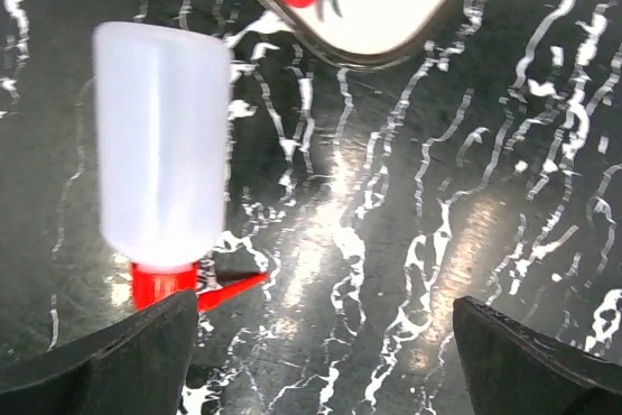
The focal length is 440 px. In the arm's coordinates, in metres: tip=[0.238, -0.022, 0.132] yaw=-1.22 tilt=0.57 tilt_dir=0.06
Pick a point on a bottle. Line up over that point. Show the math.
Bottle: pixel (160, 76)
Going straight down, the gripper lands at: (293, 212)
Error right in the picture: about -0.060 m
Error up in the picture: about 0.074 m
Picture right, in the arm's axes = (cos(yaw), sin(yaw)) = (cos(-1.22), sin(-1.22)) = (0.344, -0.939)
Picture up, in the arm's axes = (-sin(yaw), cos(yaw)) = (0.939, 0.344)
Move = error right * picture right + error up * picture up = -0.060 * (0.344, -0.939) + 0.074 * (0.939, 0.344) = (0.049, 0.082) m
Goal = tip + move = (0.238, -0.022) + (0.049, 0.082) = (0.287, 0.060) m
Length of the move = sqrt(0.049^2 + 0.082^2) = 0.096 m
Lined up before the move (within 0.02 m)? 0.096 >= 0.02, so no
